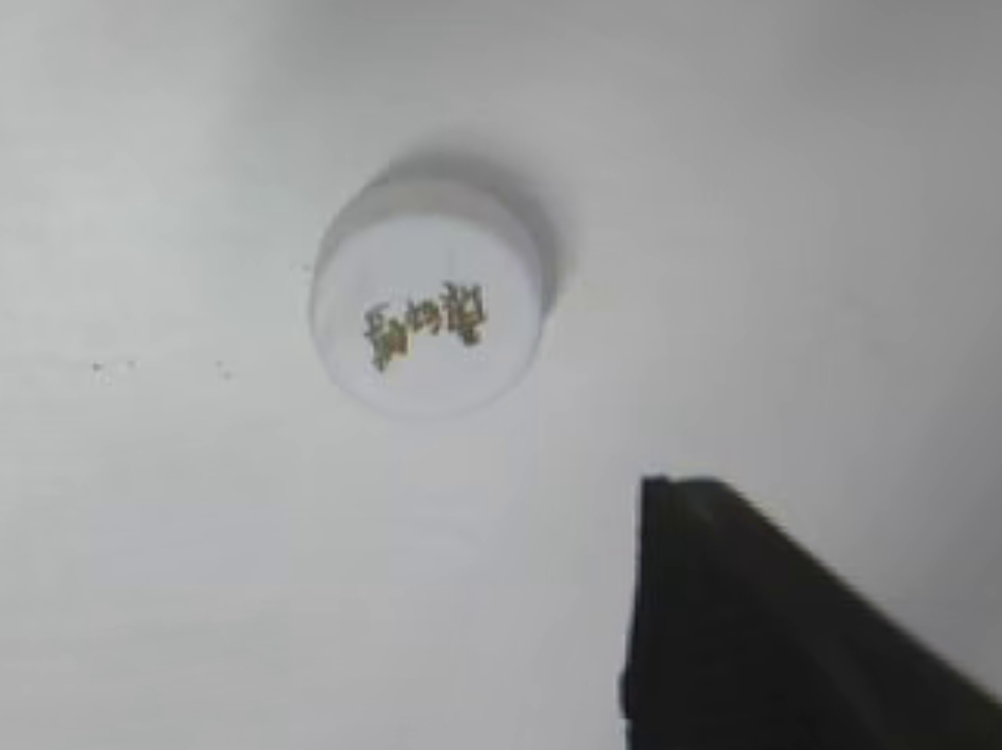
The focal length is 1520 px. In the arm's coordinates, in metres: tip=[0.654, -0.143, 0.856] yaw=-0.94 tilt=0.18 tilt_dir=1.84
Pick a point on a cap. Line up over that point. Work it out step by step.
Cap: at (427, 309)
Spot straight below the gripper: (350, 341)
Gap right in the picture ≈ 0.008 m
Gap up in the picture ≈ 0.004 m
Picture right, in the arm's axes = (cos(yaw), sin(yaw)) = (cos(-0.94), sin(-0.94)) = (0.590, -0.808)
Picture up, in the arm's axes = (-sin(yaw), cos(yaw)) = (0.808, 0.590)
Move = gap right × picture right + gap up × picture up = 0.008 × (0.590, -0.808) + 0.004 × (0.808, 0.590) = (0.008, -0.004) m
New position = tip + move = (0.654, -0.143) + (0.008, -0.004) = (0.662, -0.147) m
Length of the move = √(0.008² + (-0.004)²) = 0.009 m
Lined up already (within 0.02 m)? 0.009 < 0.02, so yes
